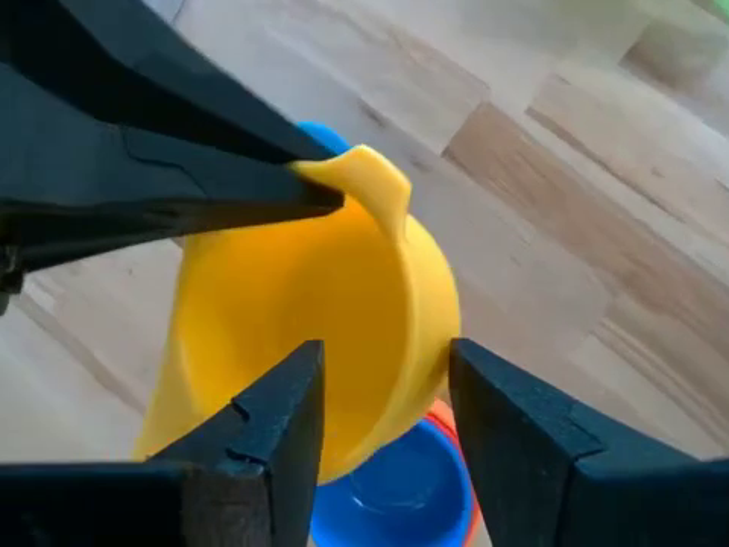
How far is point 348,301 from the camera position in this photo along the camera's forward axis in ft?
0.43

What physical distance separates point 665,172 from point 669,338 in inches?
3.34

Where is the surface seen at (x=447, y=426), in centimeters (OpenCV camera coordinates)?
(4.0, 7.3, 23.8)

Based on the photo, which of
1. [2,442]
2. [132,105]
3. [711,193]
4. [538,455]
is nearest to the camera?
[538,455]

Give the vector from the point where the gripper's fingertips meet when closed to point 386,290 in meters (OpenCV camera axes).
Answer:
(-0.001, -0.015, 0.017)

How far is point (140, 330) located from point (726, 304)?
12.72 inches

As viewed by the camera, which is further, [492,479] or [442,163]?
[442,163]

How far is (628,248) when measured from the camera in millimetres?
259

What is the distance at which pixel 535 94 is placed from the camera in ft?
0.87

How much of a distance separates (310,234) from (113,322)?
0.724 feet

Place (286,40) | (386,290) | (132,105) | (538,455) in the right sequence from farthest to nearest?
1. (286,40)
2. (386,290)
3. (132,105)
4. (538,455)

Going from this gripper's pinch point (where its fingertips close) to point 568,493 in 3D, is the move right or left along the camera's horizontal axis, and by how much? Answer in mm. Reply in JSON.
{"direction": "right", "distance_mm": 19}

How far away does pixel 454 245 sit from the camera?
270 mm

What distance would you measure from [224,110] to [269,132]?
1.1 cm

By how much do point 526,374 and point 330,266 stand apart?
6.3 centimetres

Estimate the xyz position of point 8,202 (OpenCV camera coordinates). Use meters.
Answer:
(-0.052, -0.010, 0.070)

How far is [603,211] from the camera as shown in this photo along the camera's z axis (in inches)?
10.23

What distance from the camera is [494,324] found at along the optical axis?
26.8 cm

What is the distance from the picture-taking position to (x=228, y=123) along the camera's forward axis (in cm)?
10.1

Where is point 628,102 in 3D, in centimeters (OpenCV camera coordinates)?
(13.6, -8.8, 25.8)

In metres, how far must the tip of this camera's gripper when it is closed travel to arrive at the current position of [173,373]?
0.06

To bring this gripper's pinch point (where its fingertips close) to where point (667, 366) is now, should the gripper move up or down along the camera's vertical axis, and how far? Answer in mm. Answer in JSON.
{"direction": "down", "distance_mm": 29}

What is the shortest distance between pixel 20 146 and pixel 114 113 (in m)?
0.03

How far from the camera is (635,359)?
0.26 meters

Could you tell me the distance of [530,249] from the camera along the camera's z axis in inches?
10.43

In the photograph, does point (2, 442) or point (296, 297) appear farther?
point (2, 442)

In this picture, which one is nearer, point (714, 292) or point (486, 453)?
point (486, 453)
